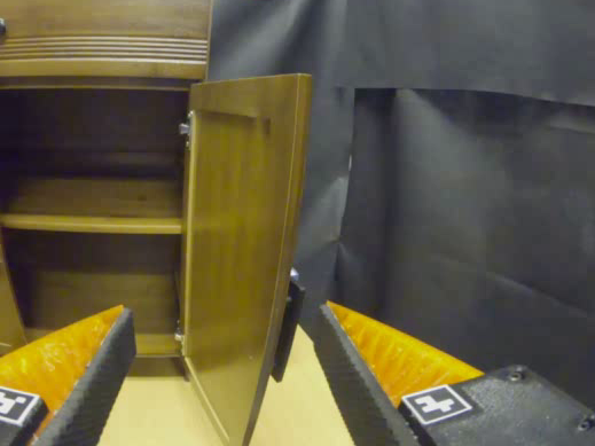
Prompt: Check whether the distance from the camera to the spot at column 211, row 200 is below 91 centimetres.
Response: yes

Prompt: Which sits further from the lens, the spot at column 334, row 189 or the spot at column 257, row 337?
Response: spot at column 334, row 189

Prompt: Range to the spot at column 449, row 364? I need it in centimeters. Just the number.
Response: 11

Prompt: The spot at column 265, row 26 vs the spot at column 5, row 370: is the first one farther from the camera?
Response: yes

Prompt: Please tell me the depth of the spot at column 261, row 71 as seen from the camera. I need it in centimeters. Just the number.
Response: 104

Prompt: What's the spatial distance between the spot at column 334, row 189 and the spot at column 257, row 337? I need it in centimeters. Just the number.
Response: 104

